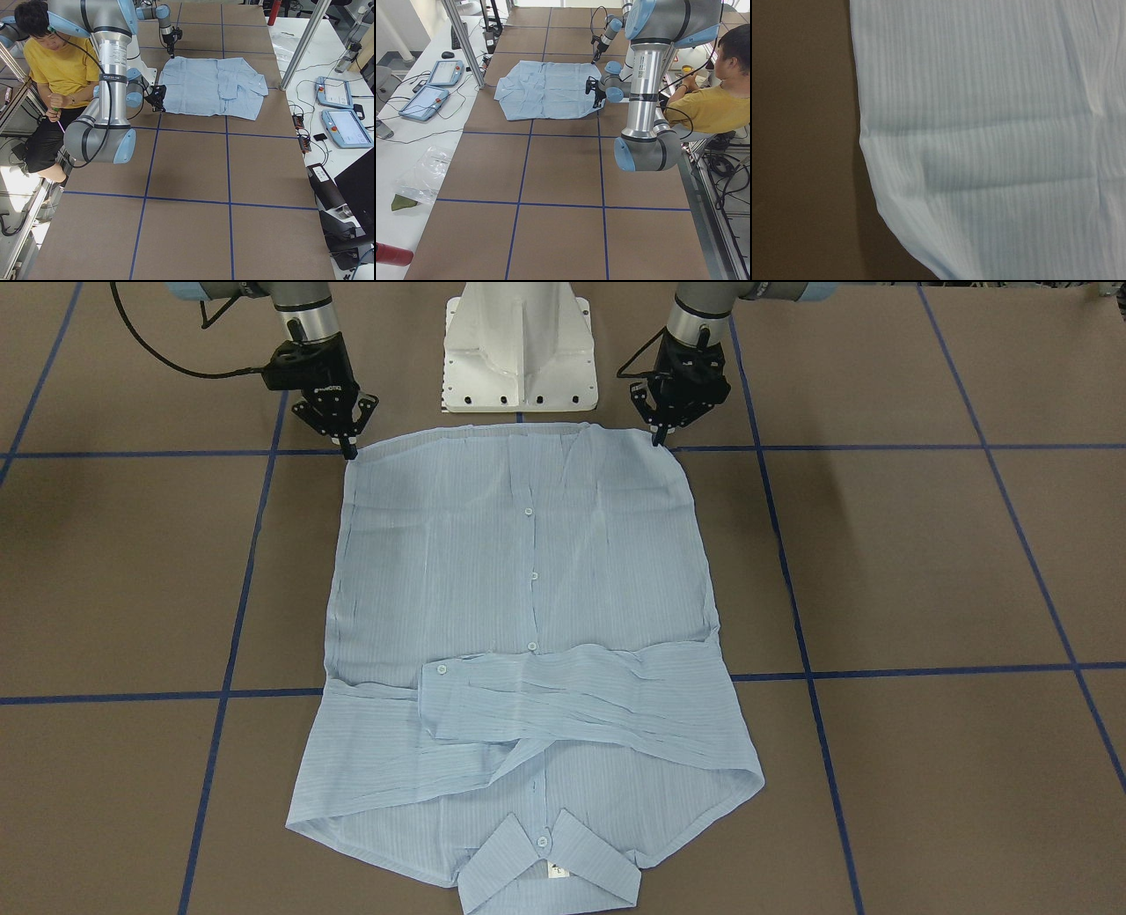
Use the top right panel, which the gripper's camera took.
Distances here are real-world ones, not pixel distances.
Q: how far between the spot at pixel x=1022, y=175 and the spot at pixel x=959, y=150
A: 4.3 centimeters
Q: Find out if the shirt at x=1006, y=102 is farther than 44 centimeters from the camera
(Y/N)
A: N
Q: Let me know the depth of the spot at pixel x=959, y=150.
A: 20.5 centimeters
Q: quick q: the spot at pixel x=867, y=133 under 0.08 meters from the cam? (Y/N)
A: N
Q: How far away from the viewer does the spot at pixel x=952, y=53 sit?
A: 21.5 centimeters
